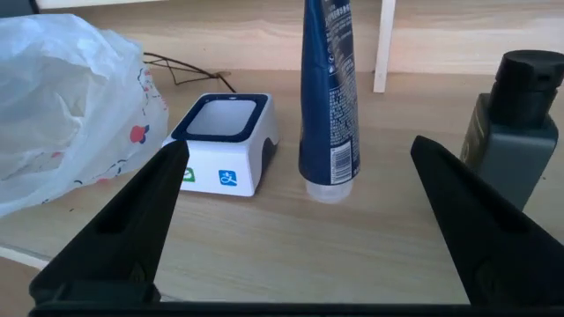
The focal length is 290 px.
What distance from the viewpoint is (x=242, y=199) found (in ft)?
0.96

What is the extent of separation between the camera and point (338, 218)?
267mm

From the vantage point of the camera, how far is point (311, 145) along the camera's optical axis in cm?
23.5

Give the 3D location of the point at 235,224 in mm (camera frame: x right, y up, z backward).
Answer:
(-42, -63, -268)

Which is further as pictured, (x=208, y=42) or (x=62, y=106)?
(x=208, y=42)

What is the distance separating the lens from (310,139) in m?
0.23

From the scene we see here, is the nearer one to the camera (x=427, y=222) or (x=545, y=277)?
(x=545, y=277)

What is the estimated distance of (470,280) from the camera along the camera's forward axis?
85 mm

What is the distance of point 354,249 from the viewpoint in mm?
240

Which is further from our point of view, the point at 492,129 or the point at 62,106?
the point at 62,106

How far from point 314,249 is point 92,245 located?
0.20m

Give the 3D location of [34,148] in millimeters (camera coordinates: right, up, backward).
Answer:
(-353, 13, -412)

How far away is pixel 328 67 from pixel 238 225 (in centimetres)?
16.0

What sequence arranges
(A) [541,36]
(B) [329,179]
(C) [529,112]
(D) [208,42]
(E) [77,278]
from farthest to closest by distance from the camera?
(D) [208,42] → (A) [541,36] → (B) [329,179] → (C) [529,112] → (E) [77,278]

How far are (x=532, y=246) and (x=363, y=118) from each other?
0.36m

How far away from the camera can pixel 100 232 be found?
0.07 meters

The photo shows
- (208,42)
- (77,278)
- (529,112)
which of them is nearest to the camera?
(77,278)

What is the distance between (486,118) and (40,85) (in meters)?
0.54

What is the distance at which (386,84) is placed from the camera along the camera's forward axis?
500 mm

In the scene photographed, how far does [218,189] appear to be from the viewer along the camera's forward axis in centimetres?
29.3

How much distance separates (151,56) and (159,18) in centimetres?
10.6

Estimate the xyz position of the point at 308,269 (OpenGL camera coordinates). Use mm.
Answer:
(22, -88, -227)
